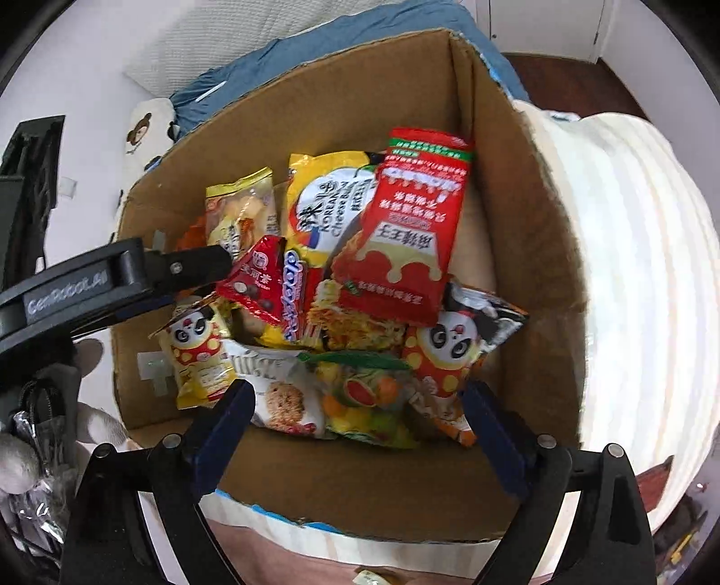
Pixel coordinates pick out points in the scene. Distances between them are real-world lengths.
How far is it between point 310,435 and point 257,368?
6.5 centimetres

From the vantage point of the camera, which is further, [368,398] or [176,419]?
[176,419]

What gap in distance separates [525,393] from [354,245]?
0.132m

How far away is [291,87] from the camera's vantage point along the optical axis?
13.3cm

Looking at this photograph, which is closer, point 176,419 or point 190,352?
point 190,352

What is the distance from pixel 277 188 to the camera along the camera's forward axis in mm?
222

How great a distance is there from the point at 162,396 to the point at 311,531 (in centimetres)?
21.5

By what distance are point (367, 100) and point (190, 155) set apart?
151 mm

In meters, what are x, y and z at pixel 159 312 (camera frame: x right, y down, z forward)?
(-0.218, 0.008, 0.248)

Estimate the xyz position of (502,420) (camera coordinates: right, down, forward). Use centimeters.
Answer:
(4.9, 3.9, 7.9)

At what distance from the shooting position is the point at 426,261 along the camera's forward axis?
0.505 ft

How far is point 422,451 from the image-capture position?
0.165 metres

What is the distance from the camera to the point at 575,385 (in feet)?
0.226

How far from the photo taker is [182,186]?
21.7 centimetres

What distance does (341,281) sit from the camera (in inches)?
6.82

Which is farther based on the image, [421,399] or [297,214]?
[297,214]

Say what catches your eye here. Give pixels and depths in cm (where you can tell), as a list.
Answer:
- white striped blanket (630, 270)
- fruit-candy bag (365, 401): 14.9 cm
- red panda pack (455, 356): 13.8 cm
- small wrapper (369, 577)

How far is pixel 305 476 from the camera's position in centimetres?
14.3
